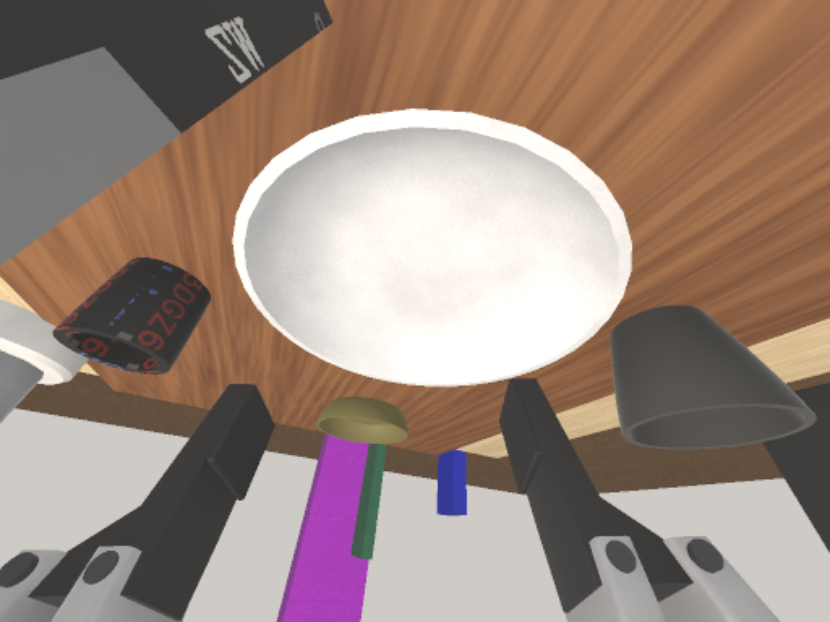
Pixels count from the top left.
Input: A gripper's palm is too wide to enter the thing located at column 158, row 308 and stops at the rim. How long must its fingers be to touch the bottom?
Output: 3.1 centimetres
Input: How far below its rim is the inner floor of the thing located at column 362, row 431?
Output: 1.5 centimetres
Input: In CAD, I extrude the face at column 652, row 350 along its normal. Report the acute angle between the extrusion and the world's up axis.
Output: 79 degrees
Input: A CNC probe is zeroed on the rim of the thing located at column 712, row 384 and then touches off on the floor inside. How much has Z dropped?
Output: 3.9 centimetres
